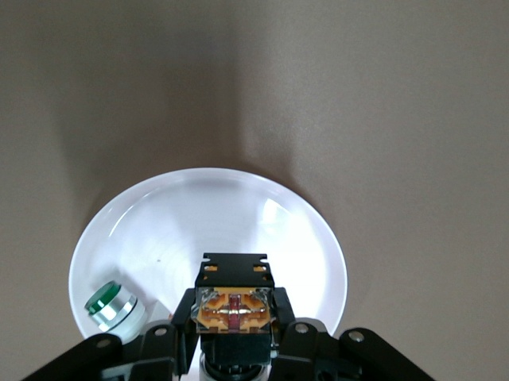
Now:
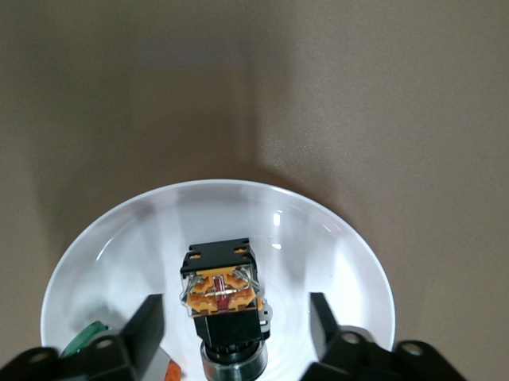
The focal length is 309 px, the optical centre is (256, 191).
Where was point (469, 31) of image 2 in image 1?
[403, 47]
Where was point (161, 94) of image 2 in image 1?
[162, 98]
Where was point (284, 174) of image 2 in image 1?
[261, 160]
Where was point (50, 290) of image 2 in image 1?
[75, 256]
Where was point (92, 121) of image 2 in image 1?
[107, 119]
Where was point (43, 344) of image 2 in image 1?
[70, 299]
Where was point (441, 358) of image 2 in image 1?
on the gripper
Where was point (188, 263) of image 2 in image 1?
moved
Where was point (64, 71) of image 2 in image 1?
[84, 80]
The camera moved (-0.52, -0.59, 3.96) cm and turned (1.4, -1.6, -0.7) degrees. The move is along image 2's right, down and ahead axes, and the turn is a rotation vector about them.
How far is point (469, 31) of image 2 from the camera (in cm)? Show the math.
Same point in image 1: (403, 47)
Lens distortion: small
Without the rotation = (403, 47) rotated by (-1.4, 1.6, 0.7) degrees = (414, 56)
Disparity in x = 414 − 469 = -55 px
Pixels from centre = 414 − 256 = 158 px
Depth = (focal length × move right − pixels from centre × move ahead) ÷ disparity = (309 × (-0.52) − 158 × 3.96) ÷ (-55) = (-160.68 − 625.68) ÷ (-55) = -786.36 ÷ (-55) = 14.3 cm
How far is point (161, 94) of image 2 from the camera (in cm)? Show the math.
Same point in image 1: (162, 98)
Lens distortion: small
Without the rotation = (162, 98) rotated by (-1.4, 1.6, 0.7) degrees = (173, 106)
Disparity in x = 173 − 161 = 12 px
Pixels from centre = 173 − 256 = -83 px
Depth = (focal length × move right − pixels from centre × move ahead) ÷ disparity = (309 × (-0.52) − (-83) × 3.96) ÷ 12 = (-160.68 − (-328.68)) ÷ 12 = 168 ÷ 12 = 14.0 cm
